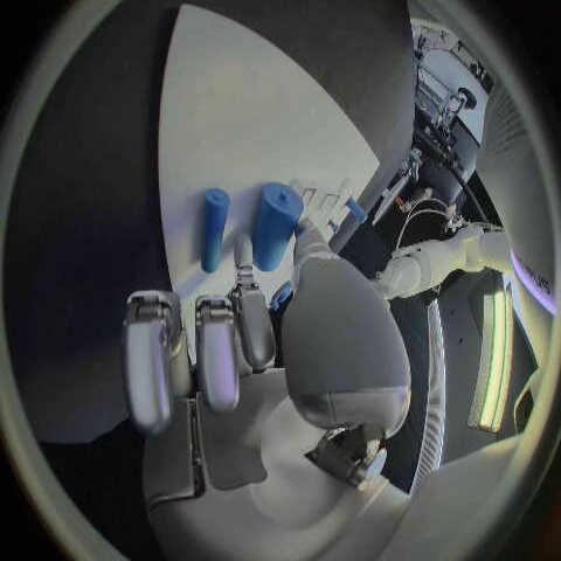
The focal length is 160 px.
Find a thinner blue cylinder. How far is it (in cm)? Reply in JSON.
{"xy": [213, 227], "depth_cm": 8.7}
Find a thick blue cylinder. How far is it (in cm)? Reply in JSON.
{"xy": [279, 224], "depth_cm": 11.5}
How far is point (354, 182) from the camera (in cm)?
23.7
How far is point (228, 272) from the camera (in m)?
0.164
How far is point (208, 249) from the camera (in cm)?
9.8
